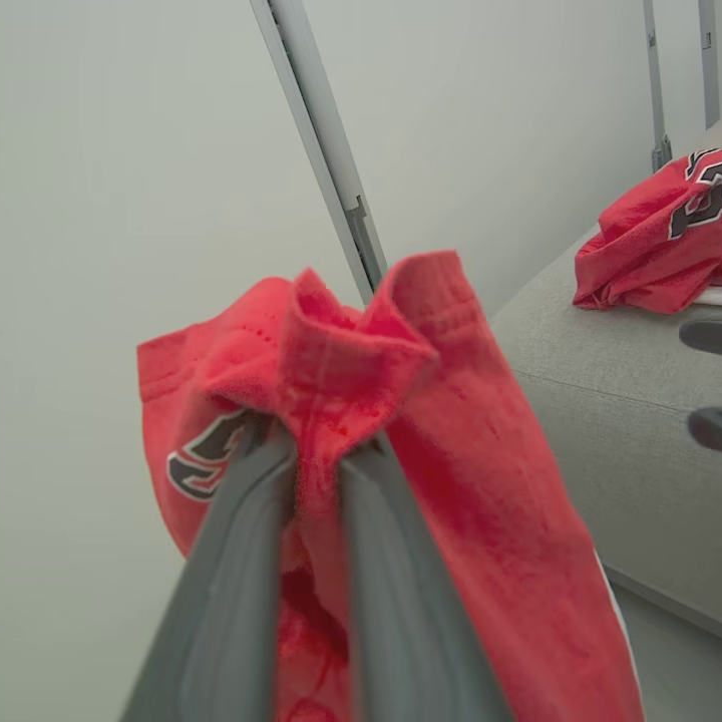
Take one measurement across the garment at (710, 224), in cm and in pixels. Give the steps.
Actual span ≈ 13.6 cm
Edges: (707, 151), (714, 303)
Span in the image = sqrt((714 - 707)^2 + (303 - 151)^2) = 152 px
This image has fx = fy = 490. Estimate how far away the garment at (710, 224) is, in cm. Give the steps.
Distance = focal length * actual span / span in the image = 490 * 13.6 / 152 = 43.8 cm
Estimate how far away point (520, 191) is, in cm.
103.4
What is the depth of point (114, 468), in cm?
60.6
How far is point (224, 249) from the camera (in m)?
0.650
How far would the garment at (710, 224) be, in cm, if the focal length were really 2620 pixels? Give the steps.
Distance = focal length * actual span / span in the image = 2620 * 13.6 / 152 = 234.4 cm
